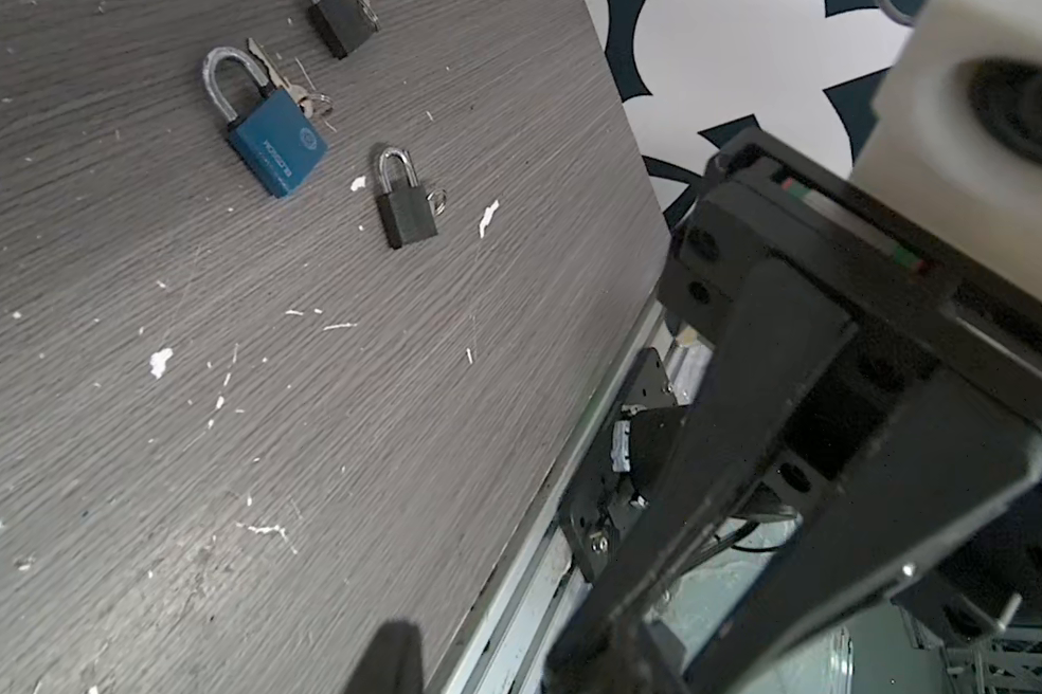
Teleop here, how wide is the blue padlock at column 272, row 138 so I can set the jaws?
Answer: roughly 3.5cm
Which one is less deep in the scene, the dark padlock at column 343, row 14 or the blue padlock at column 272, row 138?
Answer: The blue padlock is closer.
